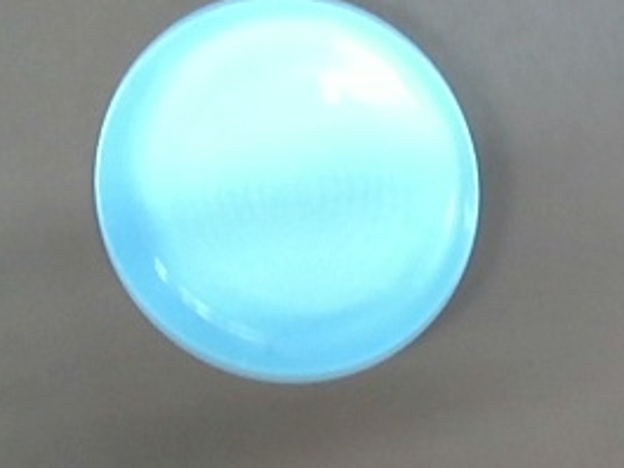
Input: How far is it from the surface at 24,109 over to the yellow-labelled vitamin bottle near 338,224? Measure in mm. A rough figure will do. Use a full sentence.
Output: I'd need a view that shows the yellow-labelled vitamin bottle, and this one doesn't.
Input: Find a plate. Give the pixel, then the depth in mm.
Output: 288,184, 468 millimetres
